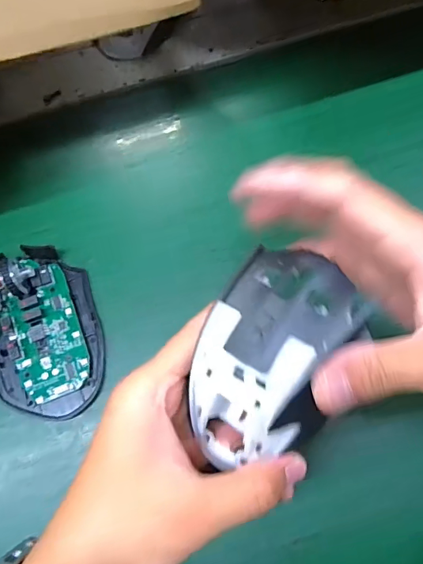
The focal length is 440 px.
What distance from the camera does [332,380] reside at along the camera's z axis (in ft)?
0.58

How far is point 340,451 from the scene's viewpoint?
274 mm

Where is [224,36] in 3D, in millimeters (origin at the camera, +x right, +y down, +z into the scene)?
(12, -208, 373)

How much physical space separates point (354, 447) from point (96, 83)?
341 mm

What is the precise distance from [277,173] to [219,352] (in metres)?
0.09

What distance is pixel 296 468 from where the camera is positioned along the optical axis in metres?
0.20

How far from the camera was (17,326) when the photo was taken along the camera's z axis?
0.993 ft

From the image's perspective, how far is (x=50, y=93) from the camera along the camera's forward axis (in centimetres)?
37.2

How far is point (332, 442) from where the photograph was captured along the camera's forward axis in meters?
0.27

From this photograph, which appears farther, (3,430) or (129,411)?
(3,430)

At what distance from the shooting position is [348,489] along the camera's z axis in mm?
268

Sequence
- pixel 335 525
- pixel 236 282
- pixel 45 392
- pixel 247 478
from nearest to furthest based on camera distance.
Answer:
pixel 247 478 → pixel 236 282 → pixel 335 525 → pixel 45 392

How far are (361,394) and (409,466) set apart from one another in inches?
5.41

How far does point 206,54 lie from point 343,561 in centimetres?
38.5

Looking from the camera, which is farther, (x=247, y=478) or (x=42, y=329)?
(x=42, y=329)

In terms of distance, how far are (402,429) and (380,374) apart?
0.13 meters

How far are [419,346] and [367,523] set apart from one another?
0.498 feet

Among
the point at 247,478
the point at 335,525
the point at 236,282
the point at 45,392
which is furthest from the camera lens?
the point at 45,392

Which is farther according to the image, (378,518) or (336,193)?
(378,518)

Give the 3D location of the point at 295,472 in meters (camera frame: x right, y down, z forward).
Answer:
(0.040, 0.090, 0.204)

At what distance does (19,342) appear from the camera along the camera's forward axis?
301mm

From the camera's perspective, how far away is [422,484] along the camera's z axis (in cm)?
26.8

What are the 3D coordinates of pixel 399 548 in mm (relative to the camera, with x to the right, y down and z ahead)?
(116, 164, 259)
